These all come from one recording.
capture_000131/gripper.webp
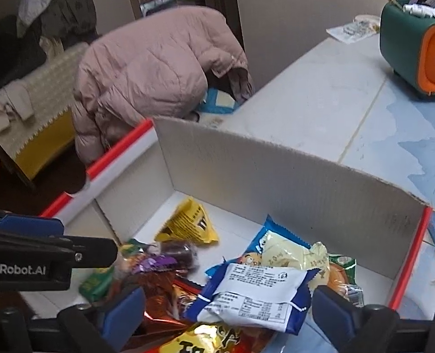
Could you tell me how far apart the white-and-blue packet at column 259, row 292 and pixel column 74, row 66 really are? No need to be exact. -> Roughly 1.76 m in a straight line.
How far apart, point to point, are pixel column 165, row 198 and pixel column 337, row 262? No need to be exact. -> Looks like 0.22 m.
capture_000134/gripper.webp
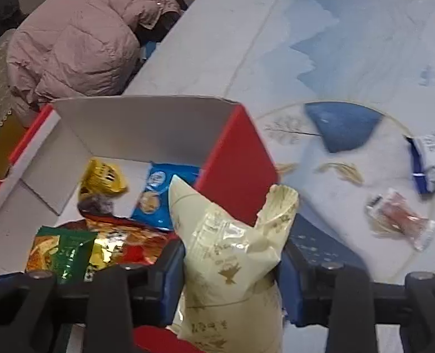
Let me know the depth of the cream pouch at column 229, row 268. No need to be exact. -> The camera is 0.13 m from the cream pouch at column 229, row 268.
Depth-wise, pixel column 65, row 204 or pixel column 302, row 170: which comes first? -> Pixel column 302, row 170 is nearer.
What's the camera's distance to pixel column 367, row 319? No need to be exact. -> About 0.07 m.
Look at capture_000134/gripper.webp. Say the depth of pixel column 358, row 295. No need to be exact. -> Its depth is about 0.08 m.
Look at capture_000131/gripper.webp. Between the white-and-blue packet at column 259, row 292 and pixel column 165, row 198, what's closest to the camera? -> It's the white-and-blue packet at column 259, row 292.
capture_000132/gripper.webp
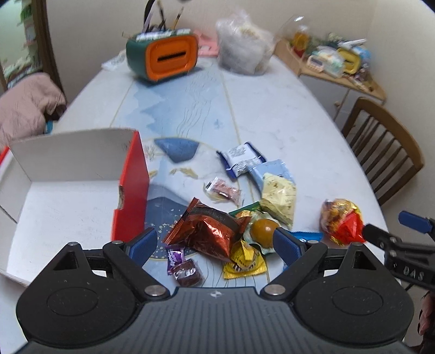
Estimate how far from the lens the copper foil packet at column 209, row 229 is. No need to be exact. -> Looks like 0.24 m.
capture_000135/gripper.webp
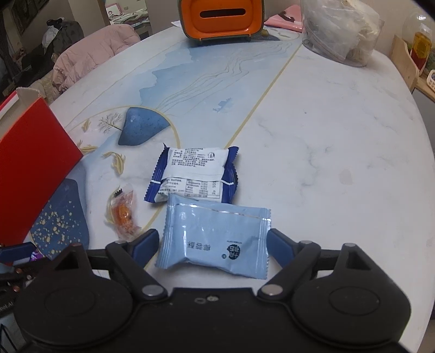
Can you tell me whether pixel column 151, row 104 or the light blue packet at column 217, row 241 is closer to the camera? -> It's the light blue packet at column 217, row 241.
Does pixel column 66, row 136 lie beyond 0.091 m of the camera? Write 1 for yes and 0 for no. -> 1
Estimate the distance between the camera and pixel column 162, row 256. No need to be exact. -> The camera is 0.15 m from pixel column 162, row 256.
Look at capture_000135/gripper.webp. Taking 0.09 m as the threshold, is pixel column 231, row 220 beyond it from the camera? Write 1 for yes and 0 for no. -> 1
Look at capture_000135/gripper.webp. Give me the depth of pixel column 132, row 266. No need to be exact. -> It's about 0.07 m away.
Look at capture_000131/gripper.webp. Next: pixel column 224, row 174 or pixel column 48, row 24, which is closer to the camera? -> Pixel column 224, row 174 is nearer.
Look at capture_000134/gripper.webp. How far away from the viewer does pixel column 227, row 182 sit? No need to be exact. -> Its depth is about 0.33 m.
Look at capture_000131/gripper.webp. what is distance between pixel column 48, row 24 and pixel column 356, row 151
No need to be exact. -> I'd say 1.78 m.
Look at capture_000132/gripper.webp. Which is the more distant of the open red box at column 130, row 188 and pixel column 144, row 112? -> Pixel column 144, row 112 is deeper.
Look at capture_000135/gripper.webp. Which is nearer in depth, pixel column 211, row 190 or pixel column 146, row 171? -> It looks like pixel column 211, row 190 is nearer.
